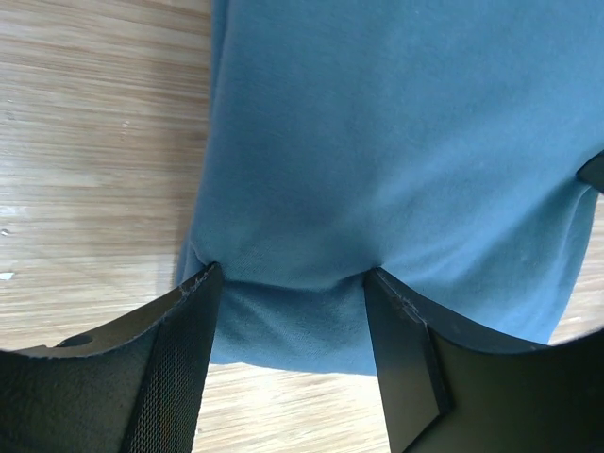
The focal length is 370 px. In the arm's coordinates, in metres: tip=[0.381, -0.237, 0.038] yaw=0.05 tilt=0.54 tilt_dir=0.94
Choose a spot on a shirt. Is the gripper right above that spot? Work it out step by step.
Shirt: at (396, 142)
Spot straight below the gripper: (294, 273)
Gap right in the picture ≈ 0.029 m
Gap up in the picture ≈ 0.055 m
Picture right, in the arm's axes = (cos(yaw), sin(yaw)) = (cos(0.05), sin(0.05)) = (0.999, 0.050)
Picture up, in the arm's axes = (-sin(yaw), cos(yaw)) = (-0.050, 0.999)
Move = gap right × picture right + gap up × picture up = 0.029 × (0.999, 0.050) + 0.055 × (-0.050, 0.999) = (0.026, 0.056) m
Target = tip + move = (0.381, -0.237) + (0.026, 0.056) = (0.407, -0.181) m
Distance to move = √(0.026² + 0.056²) = 0.062 m
Lined up (within 0.02 m)? 0.062 ≥ 0.02, so no
